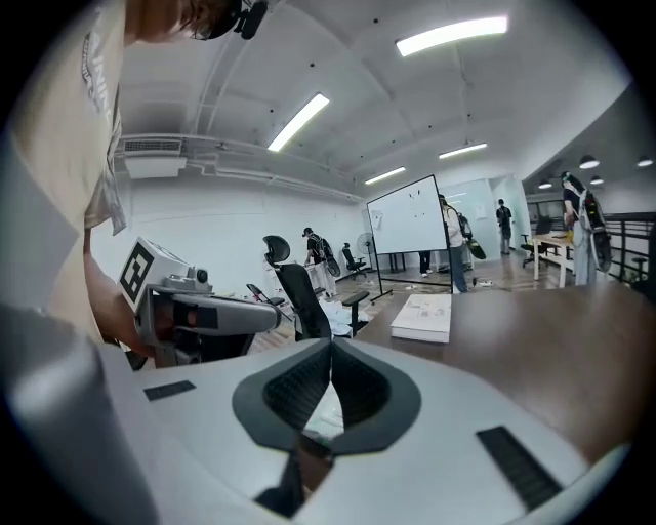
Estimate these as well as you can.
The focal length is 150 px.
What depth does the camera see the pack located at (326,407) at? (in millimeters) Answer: Around 205mm.
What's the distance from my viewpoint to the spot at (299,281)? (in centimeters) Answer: Around 93.0cm.
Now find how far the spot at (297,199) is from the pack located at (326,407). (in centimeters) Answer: Around 431.8cm.
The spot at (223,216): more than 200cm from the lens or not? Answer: Yes.
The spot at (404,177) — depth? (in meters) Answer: Around 4.404m.
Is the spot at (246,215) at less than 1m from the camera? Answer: No.
